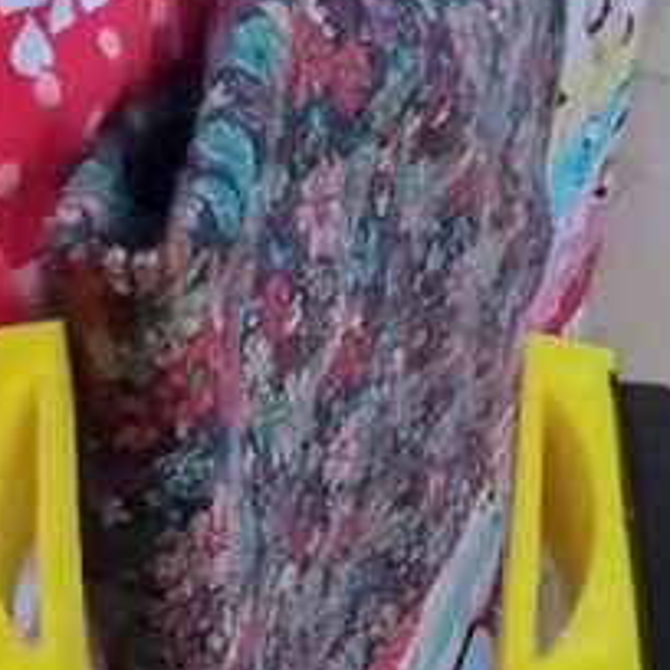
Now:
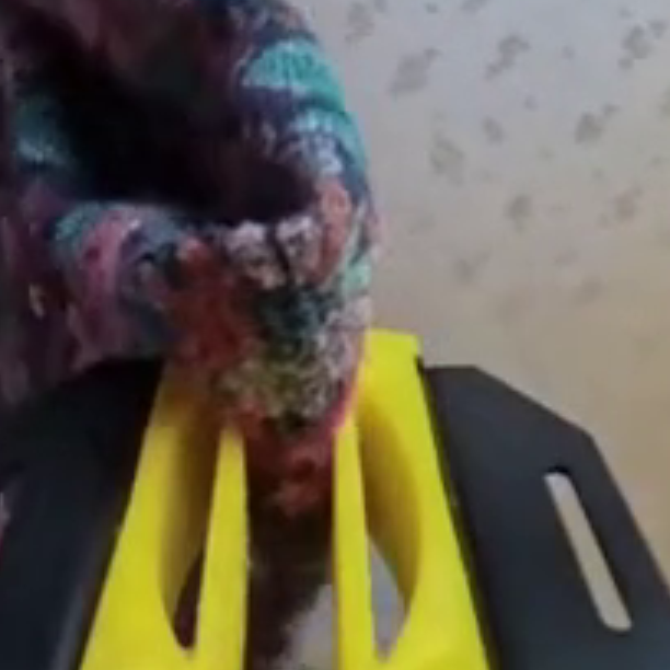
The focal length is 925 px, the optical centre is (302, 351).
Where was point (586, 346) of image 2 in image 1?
out of view
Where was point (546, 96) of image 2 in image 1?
out of view
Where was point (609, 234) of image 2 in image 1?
out of view
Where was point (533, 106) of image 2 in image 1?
out of view
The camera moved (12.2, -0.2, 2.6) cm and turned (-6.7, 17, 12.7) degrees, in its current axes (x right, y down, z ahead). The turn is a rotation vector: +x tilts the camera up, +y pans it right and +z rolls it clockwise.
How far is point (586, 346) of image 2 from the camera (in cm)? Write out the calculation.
Same point in image 1: out of view, so can't triangulate
Depth ≈ 172.9 cm
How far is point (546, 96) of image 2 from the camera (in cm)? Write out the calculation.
Same point in image 1: out of view, so can't triangulate
Depth ≈ 143.3 cm
